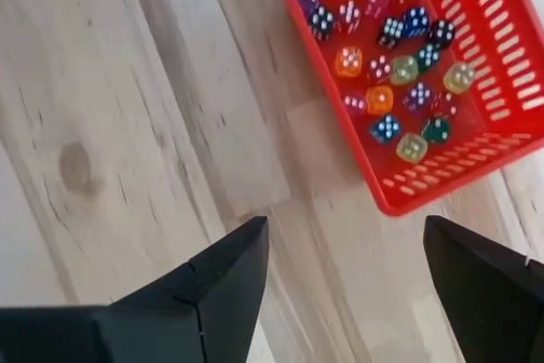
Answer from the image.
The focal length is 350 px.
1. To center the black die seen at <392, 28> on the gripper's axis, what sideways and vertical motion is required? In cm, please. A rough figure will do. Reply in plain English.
Aligning the claw with the black die seen at <392, 28> in the gripper's own frame takes 3 centimetres to the right and 6 centimetres up.
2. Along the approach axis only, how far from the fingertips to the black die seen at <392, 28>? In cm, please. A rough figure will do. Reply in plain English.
Along where the gripper points, the separation between its tips and the black die seen at <392, 28> is 13 centimetres.
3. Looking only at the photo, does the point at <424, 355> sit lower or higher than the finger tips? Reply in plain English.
In the photo, the point at <424, 355> appears lower than the finger tips.
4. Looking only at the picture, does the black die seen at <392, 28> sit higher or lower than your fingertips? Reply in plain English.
The black die seen at <392, 28> is higher in the picture.
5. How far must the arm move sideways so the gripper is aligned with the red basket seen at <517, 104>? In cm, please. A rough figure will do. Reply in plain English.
The side-to-side move that centers the gripper on the red basket seen at <517, 104> is 10 centimetres to the right.
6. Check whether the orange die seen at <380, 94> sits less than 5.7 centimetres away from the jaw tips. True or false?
False.
